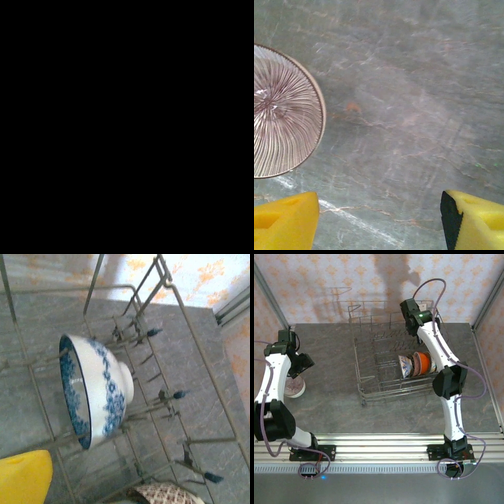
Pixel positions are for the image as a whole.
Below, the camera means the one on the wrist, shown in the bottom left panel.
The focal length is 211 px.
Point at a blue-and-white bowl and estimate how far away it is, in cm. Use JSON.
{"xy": [98, 391], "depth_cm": 16.8}
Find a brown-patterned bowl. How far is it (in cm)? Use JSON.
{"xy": [166, 499], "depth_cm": 20.1}
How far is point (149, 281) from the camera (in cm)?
36.6
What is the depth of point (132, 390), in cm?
21.6
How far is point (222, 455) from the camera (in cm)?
39.1
